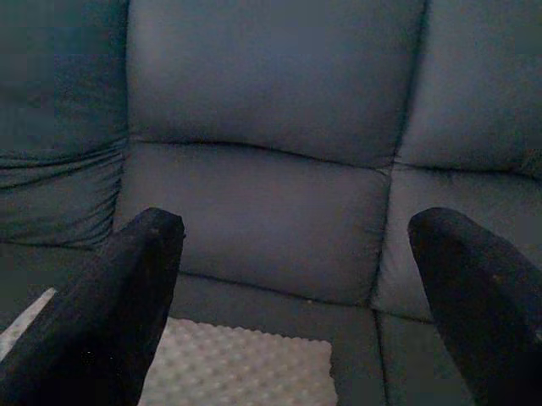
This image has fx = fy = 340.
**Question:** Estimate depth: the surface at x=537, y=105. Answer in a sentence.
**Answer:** Along the camera's viewing axis, the surface at x=537, y=105 is 499 mm out.

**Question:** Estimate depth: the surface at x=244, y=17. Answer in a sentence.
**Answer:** Along the camera's viewing axis, the surface at x=244, y=17 is 536 mm out.

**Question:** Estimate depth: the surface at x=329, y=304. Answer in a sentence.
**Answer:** Along the camera's viewing axis, the surface at x=329, y=304 is 612 mm out.

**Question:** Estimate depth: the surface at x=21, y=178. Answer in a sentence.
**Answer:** Along the camera's viewing axis, the surface at x=21, y=178 is 648 mm out.

